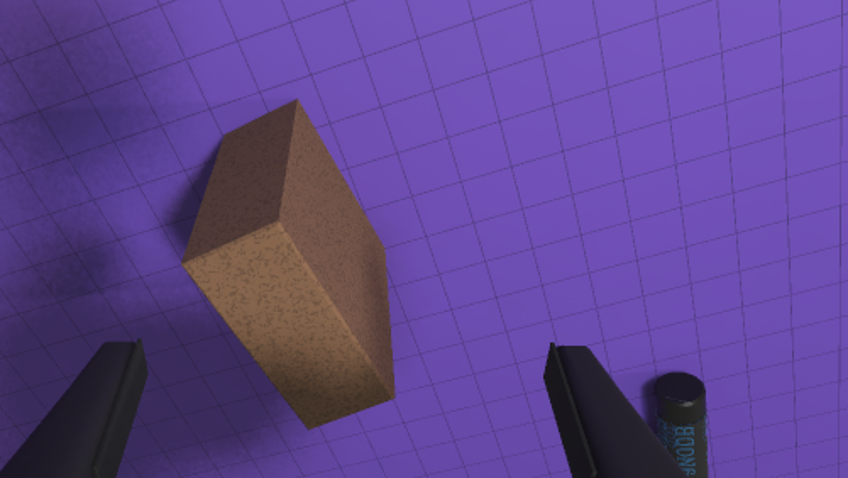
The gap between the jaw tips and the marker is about 22.0 cm.
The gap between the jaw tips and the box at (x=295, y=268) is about 5.6 cm.
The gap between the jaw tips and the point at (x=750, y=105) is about 18.5 cm.
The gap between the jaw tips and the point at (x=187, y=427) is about 21.5 cm.
